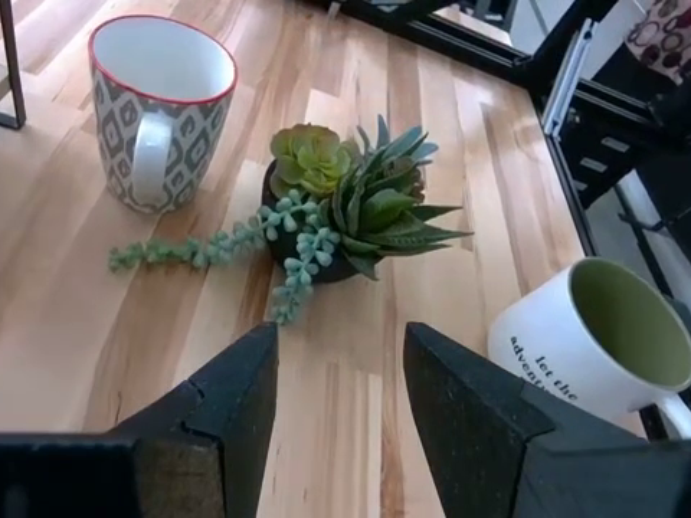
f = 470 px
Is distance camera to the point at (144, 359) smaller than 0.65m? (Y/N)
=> Y
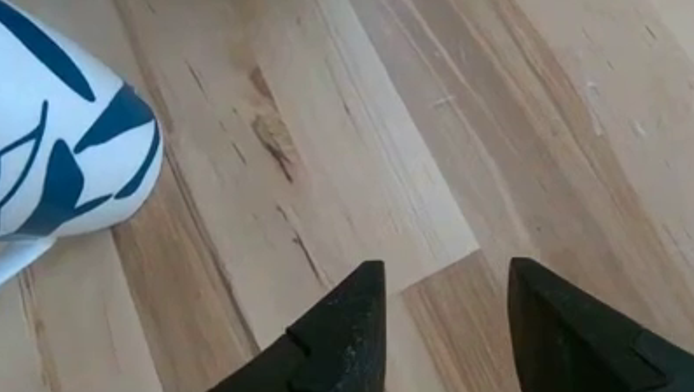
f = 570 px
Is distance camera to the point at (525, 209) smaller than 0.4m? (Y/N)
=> Y
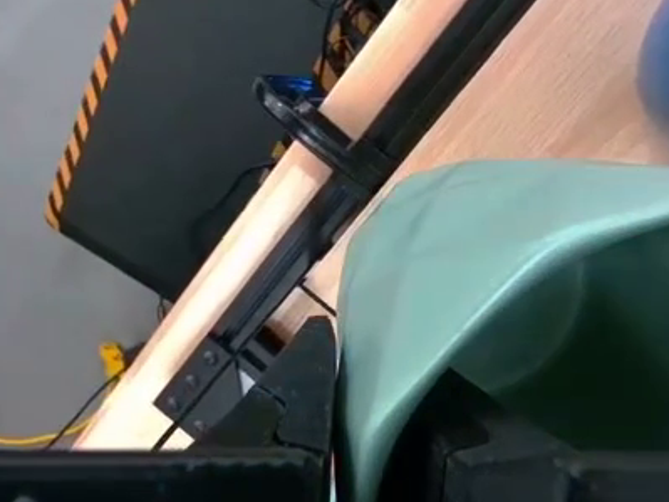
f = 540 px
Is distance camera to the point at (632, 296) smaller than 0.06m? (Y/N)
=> N
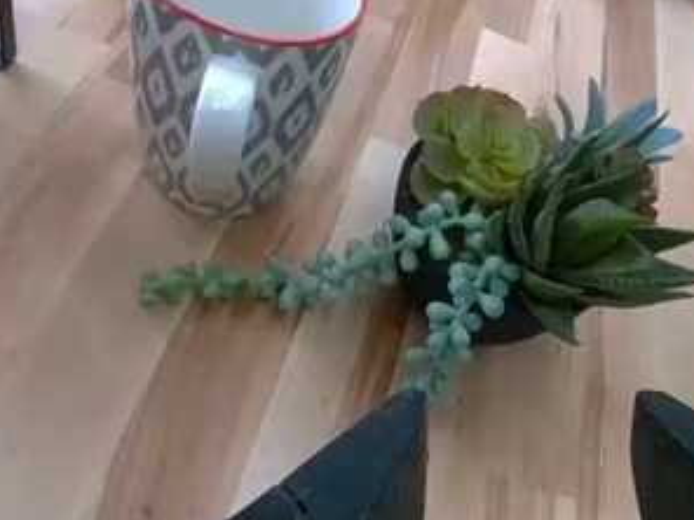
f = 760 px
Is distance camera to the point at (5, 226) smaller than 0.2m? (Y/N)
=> N
